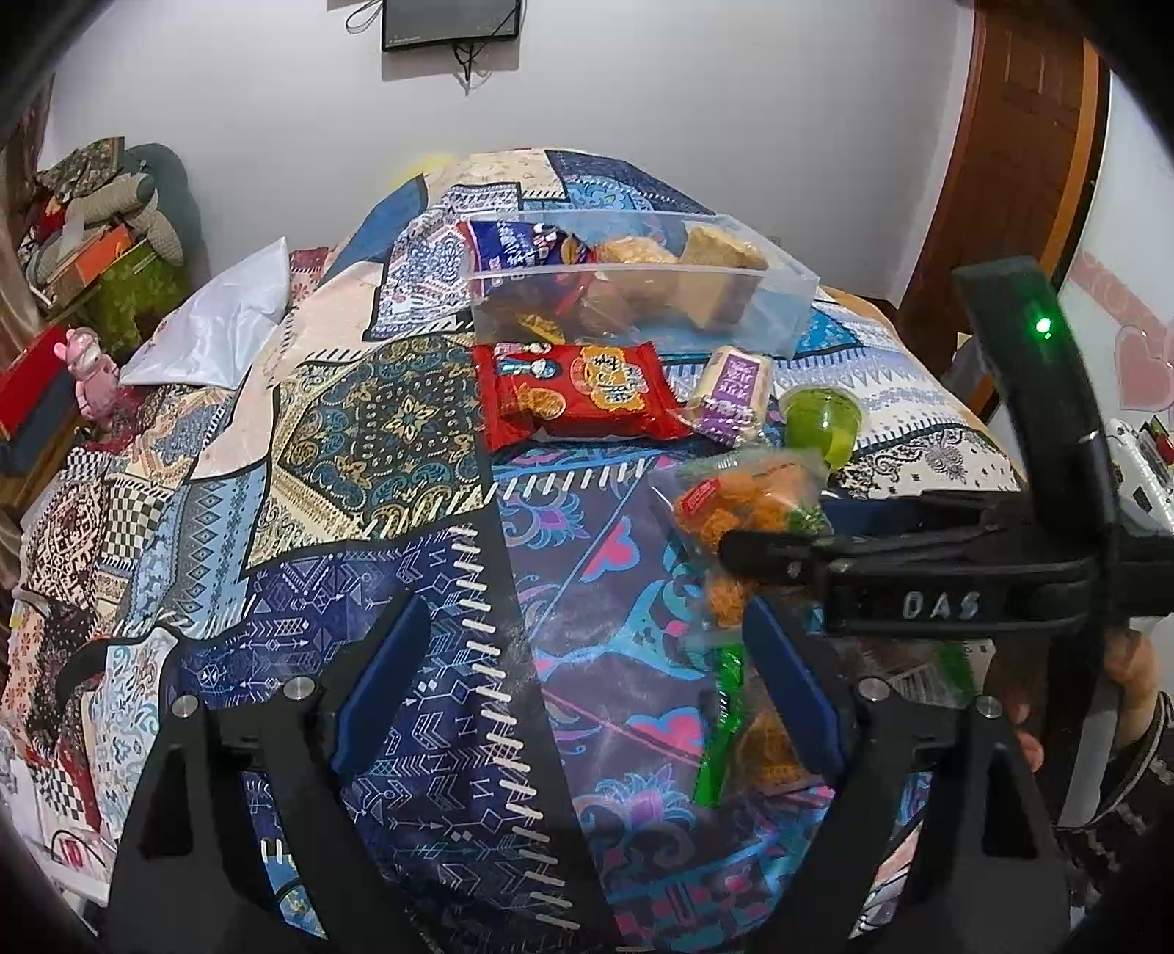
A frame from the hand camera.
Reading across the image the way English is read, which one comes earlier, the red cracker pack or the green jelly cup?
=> the red cracker pack
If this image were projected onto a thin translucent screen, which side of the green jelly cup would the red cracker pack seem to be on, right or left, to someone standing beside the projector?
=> left
